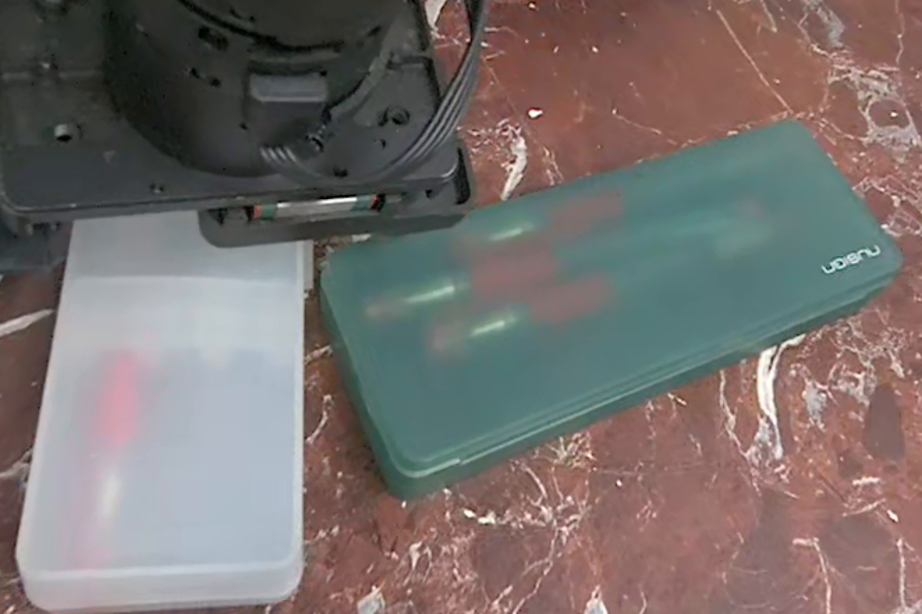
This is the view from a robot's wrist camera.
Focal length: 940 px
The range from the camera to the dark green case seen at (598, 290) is three hundred three millimetres.
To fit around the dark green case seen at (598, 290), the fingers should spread seventy-two millimetres.
